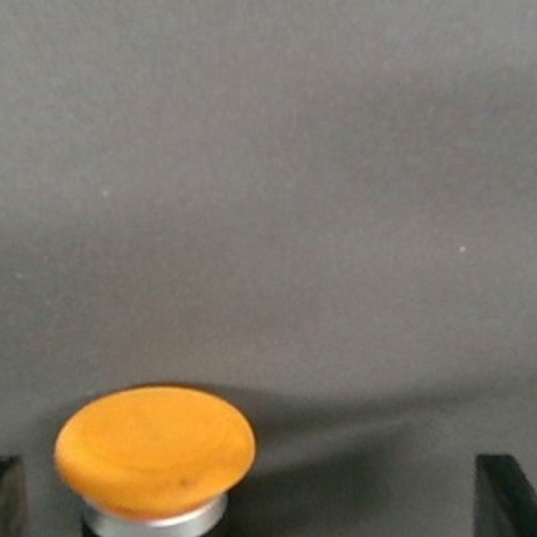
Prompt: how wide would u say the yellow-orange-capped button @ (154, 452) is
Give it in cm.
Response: around 4.0 cm

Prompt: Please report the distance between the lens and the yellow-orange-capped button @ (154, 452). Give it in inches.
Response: around 6.0 in

